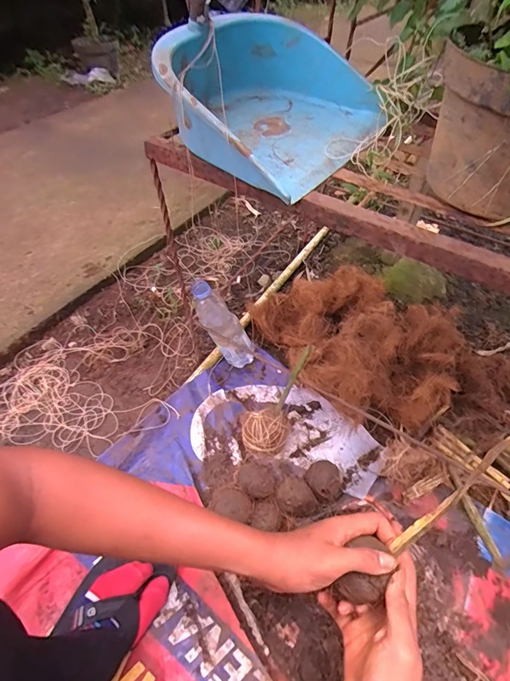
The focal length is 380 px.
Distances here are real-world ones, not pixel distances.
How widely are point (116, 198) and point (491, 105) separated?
3.814ft

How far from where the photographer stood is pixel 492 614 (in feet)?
1.90

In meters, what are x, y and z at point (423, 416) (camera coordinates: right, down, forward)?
(0.318, 0.143, 0.716)

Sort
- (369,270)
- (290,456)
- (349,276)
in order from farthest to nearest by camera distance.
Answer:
(369,270) > (349,276) > (290,456)

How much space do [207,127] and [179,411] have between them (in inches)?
20.31

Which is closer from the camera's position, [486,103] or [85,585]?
[486,103]

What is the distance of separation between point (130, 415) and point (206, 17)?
0.66 meters

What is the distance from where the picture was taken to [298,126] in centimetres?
49.0

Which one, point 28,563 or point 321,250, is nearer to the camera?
point 28,563

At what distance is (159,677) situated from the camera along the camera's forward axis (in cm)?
52.4

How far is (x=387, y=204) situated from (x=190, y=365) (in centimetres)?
55.8

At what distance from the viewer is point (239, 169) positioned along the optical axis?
395 millimetres

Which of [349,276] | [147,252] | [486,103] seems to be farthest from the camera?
[147,252]

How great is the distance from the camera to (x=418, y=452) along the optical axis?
0.67 m

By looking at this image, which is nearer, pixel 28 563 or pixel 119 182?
pixel 28 563

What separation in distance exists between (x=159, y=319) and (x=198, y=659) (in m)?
0.66

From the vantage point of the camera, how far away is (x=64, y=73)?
1.76 meters

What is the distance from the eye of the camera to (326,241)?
108.1 cm

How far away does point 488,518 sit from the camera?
0.64 m

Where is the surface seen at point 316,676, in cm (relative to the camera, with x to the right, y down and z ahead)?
(8.6, 46.7, 52.5)

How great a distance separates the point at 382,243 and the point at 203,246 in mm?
791

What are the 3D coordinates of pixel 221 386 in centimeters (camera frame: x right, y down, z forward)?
(-7.0, 9.6, 78.6)

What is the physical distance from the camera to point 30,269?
1.01 metres
